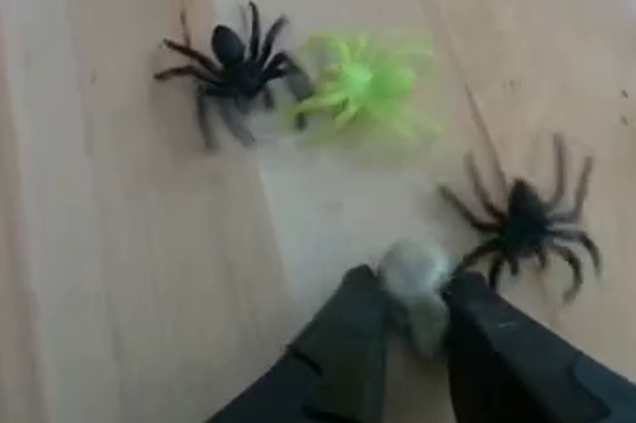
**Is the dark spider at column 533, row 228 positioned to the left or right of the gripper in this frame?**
I'm going with right.

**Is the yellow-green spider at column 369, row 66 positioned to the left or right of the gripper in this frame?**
I'm going with left.

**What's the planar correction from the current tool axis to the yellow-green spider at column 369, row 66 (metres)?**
Shift 0.011 m to the left and 0.040 m up.

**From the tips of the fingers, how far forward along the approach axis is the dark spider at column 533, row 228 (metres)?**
Around 0.007 m to go.

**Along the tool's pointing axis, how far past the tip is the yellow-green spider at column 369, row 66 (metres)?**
I'd say 0.027 m.

